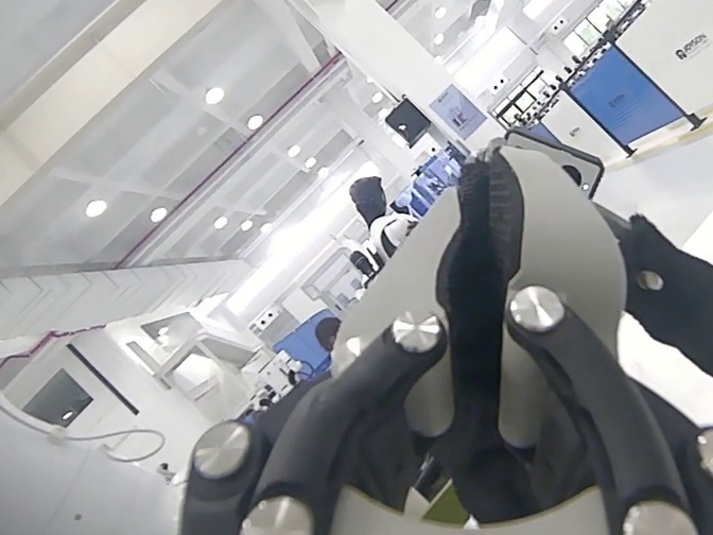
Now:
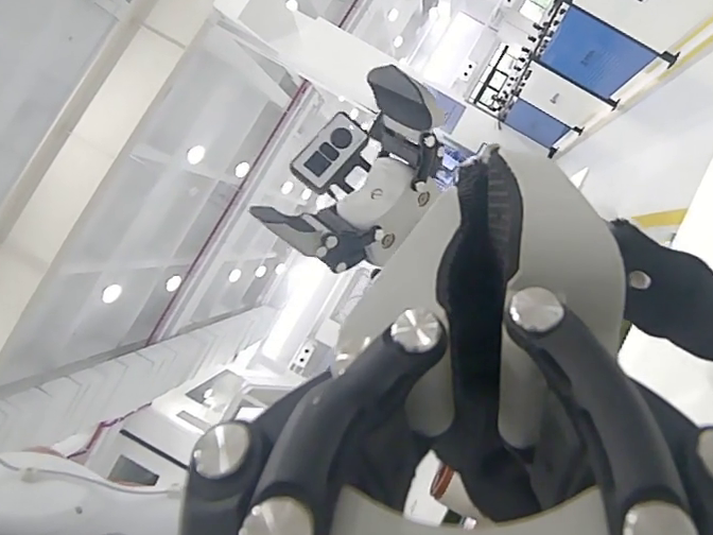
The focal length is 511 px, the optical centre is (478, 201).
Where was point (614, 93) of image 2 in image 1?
[633, 142]
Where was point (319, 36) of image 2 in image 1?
[364, 13]
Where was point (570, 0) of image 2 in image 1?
[613, 41]
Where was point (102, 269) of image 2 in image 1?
[93, 182]
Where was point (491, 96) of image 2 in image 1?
[515, 114]
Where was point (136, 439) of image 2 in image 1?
[81, 358]
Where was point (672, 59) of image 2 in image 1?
[697, 123]
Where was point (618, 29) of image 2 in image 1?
[652, 80]
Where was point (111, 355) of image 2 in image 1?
[79, 269]
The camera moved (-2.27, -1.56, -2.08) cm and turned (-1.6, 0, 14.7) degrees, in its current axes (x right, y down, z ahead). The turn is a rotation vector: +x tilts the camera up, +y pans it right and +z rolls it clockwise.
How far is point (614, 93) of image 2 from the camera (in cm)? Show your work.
In image 1: (633, 142)
Lens distortion: small
Corrected for the turn = (633, 142) rotated by (1.6, 0, -14.7) degrees = (612, 90)
Disparity in y = 90 - 93 = -3 px, too small to triangulate
Depth ≈ 480.1 cm
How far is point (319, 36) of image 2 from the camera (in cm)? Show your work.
In image 1: (364, 13)
Lens distortion: small
Corrected for the turn = (364, 13) rotated by (1.6, 0, -14.7) degrees = (317, 32)
Disparity in y = 32 - 36 = -4 px, too small to triangulate
Depth ≈ 465.0 cm
